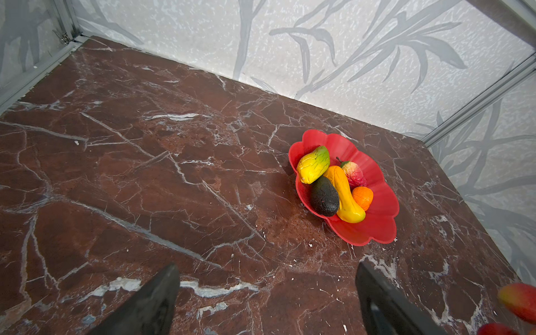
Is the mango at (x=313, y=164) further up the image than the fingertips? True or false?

True.

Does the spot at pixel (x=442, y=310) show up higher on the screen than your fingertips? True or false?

False.

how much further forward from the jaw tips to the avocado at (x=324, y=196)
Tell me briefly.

21.6 centimeters forward.

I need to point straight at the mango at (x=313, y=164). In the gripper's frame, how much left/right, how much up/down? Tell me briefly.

The gripper should go 9.5 centimeters right and 7.3 centimeters down.

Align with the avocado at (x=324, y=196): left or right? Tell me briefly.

right

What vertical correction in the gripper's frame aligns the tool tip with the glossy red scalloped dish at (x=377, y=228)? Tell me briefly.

Shift 17.3 centimeters down.

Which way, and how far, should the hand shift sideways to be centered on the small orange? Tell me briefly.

About 20.0 centimeters right, I think.

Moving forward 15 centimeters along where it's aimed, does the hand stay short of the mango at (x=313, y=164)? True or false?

True

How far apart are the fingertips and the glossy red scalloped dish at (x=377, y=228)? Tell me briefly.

34.6 centimeters.

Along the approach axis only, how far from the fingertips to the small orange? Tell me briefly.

26.1 centimeters more.

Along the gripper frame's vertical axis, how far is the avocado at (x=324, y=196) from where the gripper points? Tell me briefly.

Go 10.7 centimeters down.

